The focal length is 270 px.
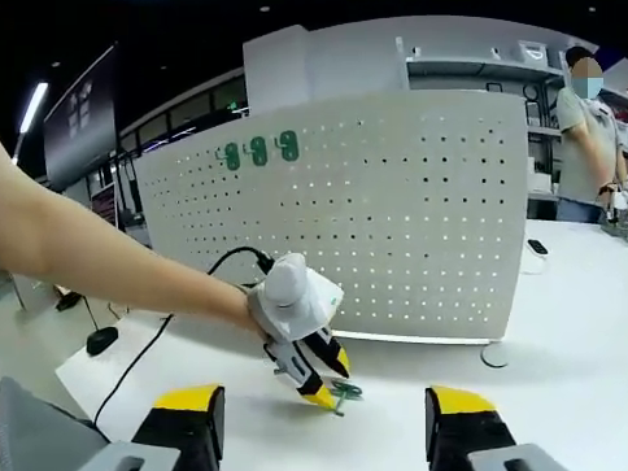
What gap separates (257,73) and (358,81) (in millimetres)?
1119

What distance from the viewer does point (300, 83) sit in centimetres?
255.7

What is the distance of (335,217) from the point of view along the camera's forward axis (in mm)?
383

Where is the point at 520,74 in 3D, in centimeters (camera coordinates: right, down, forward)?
(184.5, -153.8, 163.6)

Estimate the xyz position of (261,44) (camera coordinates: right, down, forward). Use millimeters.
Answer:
(-603, -2199, 2547)

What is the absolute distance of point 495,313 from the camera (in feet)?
1.101

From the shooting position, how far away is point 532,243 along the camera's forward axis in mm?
672

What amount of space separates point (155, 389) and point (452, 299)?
491 mm

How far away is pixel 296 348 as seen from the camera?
278 millimetres

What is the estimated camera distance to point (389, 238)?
0.367 metres

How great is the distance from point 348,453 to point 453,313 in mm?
250

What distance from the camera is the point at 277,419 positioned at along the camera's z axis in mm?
288

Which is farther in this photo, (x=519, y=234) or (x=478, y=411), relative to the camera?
(x=519, y=234)

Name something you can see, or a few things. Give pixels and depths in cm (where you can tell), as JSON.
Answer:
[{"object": "mounting plate", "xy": [409, 216], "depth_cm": 34.5}, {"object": "hook", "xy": [345, 392], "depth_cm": 31.6}, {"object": "person", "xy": [597, 125]}]

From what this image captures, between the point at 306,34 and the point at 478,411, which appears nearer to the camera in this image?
the point at 478,411

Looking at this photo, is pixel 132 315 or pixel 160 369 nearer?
pixel 160 369

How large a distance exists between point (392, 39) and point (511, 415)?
3.126 meters

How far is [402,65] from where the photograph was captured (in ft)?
5.863
